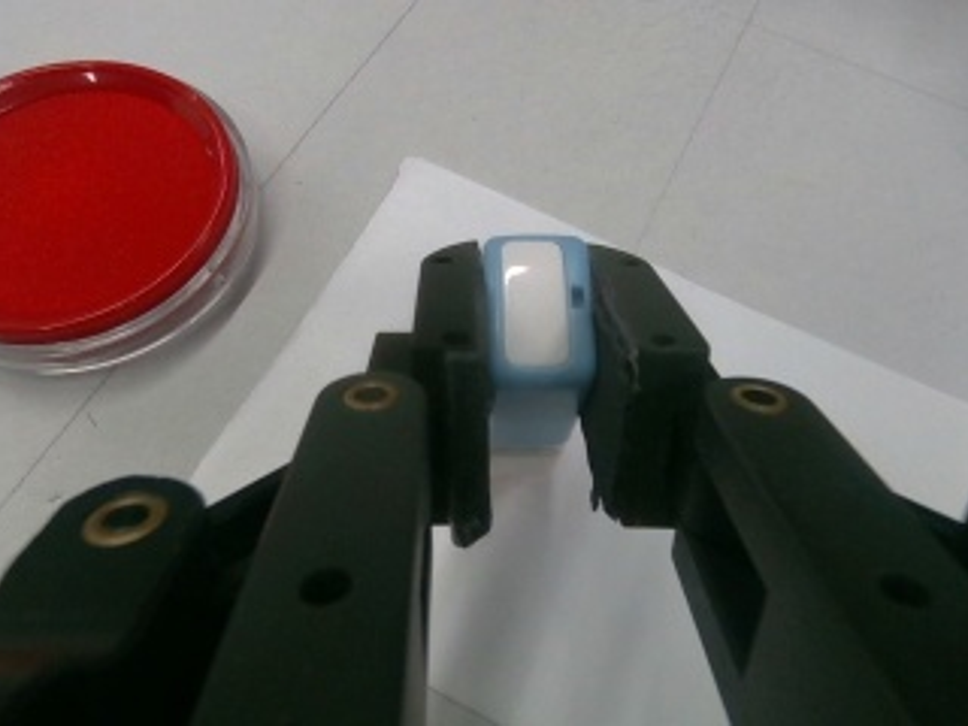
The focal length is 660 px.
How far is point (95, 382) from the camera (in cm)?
14.4
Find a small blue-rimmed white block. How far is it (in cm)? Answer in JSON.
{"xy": [533, 264], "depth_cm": 10.5}
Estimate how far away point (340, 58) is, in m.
0.185
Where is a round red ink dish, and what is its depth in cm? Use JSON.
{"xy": [68, 216], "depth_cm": 14.6}
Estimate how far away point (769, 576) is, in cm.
6.3
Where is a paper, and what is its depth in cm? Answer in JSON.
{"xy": [567, 645], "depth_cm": 12.8}
